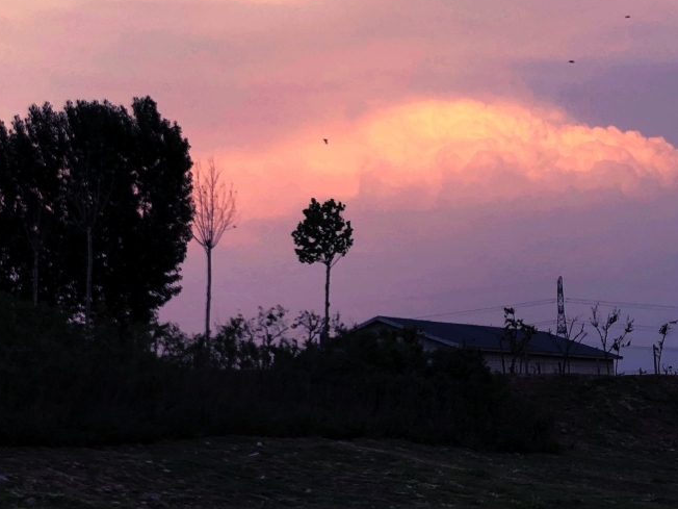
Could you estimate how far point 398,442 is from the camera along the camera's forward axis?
2396cm

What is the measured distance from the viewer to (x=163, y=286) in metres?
52.4

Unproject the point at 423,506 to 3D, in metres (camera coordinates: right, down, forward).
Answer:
(1.24, 3.66, 15.70)

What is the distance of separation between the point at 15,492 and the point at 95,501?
987 millimetres

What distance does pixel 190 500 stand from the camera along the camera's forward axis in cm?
1489

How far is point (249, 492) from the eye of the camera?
15.8 metres

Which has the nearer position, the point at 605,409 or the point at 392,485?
the point at 392,485

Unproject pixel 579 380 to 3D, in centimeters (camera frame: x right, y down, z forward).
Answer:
(800, 418, 3539)

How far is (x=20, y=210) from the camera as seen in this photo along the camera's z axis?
53.0 metres

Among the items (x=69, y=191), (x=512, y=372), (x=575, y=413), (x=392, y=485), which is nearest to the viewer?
(x=392, y=485)

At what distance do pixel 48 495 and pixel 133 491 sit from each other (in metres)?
1.60

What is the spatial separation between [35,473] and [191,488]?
2.16 m

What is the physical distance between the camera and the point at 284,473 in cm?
1771

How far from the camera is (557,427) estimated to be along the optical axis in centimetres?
3088

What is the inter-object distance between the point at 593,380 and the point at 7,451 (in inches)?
930

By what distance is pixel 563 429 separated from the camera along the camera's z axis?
31094mm

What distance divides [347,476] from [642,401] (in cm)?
1874

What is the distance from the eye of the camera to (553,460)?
25711mm

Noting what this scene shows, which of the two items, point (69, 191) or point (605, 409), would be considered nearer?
point (605, 409)

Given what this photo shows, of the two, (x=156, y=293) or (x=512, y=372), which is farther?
(x=156, y=293)

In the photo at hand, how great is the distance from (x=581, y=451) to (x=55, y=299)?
32.1 m

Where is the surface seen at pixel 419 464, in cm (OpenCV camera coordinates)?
(151, 390, 2004)

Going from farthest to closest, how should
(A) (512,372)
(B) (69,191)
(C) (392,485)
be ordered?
(B) (69,191), (A) (512,372), (C) (392,485)
